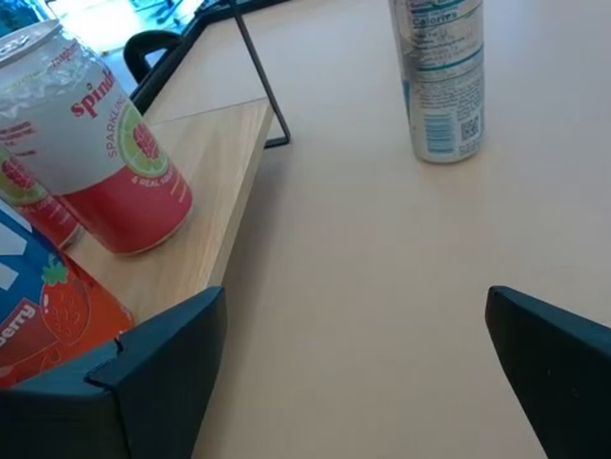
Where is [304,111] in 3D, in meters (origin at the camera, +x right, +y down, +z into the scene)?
(0.000, -0.122, 0.429)

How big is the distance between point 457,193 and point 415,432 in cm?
16.2

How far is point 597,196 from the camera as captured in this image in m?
0.242

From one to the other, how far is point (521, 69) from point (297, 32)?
1.144 ft

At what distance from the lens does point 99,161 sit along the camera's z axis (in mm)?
216

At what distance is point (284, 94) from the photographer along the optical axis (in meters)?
0.469

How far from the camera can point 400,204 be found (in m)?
0.291

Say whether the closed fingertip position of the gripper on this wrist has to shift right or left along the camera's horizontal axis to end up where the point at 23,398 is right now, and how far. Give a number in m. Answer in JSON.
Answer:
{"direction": "left", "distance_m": 0.044}

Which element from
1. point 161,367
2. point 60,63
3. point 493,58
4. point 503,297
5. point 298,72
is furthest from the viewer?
point 298,72

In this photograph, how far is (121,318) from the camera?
205 mm

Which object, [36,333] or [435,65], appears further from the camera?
[435,65]

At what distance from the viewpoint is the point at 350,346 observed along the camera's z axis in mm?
227

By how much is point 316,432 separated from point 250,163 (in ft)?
0.614

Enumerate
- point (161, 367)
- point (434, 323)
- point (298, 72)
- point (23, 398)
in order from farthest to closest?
point (298, 72), point (434, 323), point (161, 367), point (23, 398)

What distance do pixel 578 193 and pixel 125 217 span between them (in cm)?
27.3

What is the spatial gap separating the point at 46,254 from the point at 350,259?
0.556ft

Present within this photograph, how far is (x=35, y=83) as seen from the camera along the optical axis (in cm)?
18.8

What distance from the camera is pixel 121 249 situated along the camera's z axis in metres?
0.254

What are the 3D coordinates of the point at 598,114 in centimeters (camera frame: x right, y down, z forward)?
(21.3, -8.4, 29.0)

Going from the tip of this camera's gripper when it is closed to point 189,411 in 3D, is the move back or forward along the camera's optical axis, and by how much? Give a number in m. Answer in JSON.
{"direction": "back", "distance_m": 0.025}

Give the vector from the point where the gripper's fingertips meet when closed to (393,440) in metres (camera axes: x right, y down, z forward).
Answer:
(0.027, 0.077, 0.077)

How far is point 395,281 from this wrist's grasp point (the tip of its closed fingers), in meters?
0.145

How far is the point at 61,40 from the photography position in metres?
0.197

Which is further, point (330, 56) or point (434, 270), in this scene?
point (330, 56)

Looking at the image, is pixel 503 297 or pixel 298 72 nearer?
pixel 503 297

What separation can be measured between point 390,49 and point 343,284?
1.067 ft

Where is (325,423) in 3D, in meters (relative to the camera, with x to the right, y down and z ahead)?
(0.010, 0.096, 0.202)
